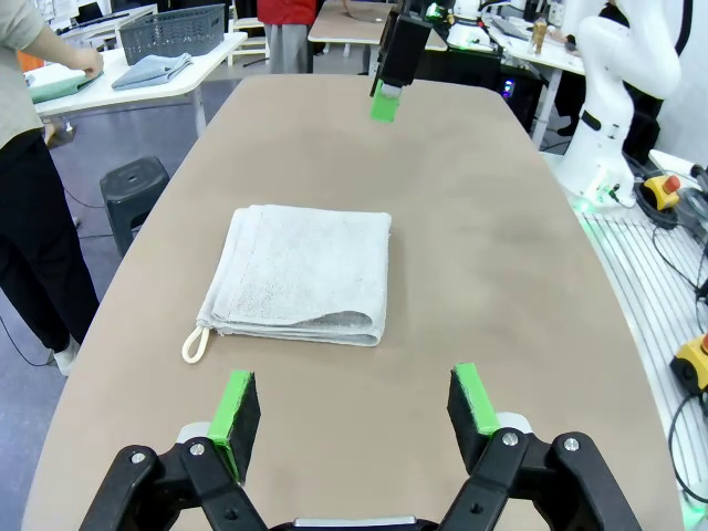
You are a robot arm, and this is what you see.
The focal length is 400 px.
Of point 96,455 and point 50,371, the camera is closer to point 96,455.
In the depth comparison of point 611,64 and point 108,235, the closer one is point 611,64.
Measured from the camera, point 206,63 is 38.2 inches away.
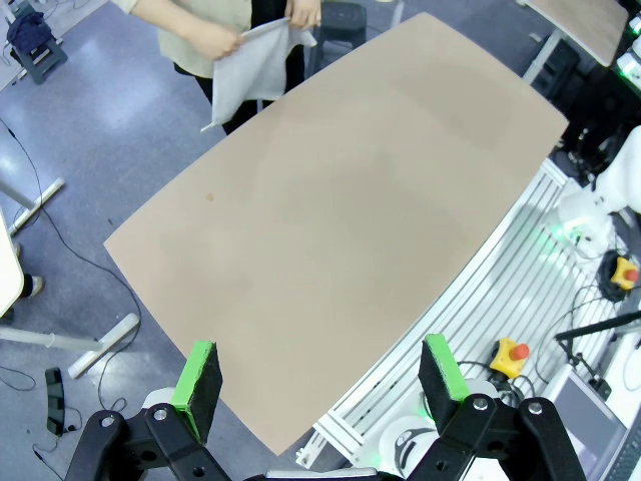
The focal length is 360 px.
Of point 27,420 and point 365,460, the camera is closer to point 365,460.
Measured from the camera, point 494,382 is 30.0 inches away.
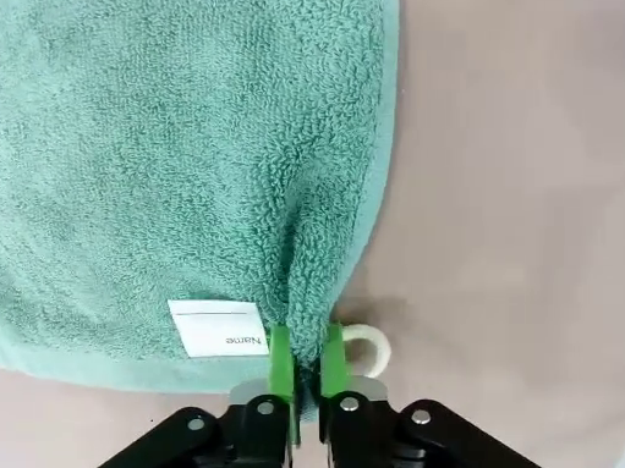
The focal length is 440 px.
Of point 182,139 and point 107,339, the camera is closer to point 182,139.
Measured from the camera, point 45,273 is 6.2 inches away.
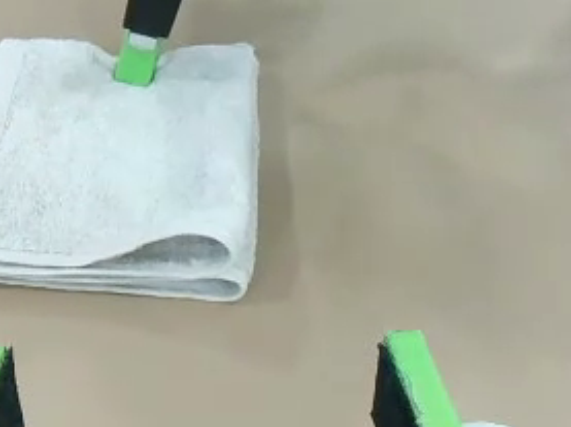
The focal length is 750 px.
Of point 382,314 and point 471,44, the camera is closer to point 382,314.
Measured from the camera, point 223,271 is 14.4 inches away.
